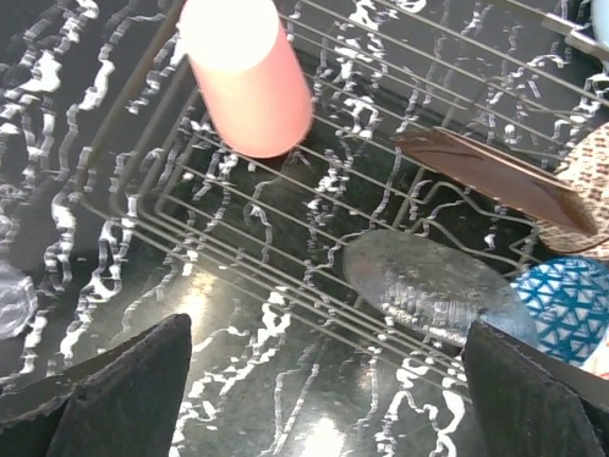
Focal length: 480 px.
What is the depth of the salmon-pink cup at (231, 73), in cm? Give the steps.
True span ≈ 6.6 cm
Edges: (199, 87), (291, 49)
Span in the image = sqrt((291 - 199)^2 + (87 - 49)^2) = 100 px
Distance = focal length * true span / span in the image = 480 * 6.6 / 100 = 31.7 cm
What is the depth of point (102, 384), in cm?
9.3
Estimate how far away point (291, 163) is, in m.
0.438
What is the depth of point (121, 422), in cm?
10.1
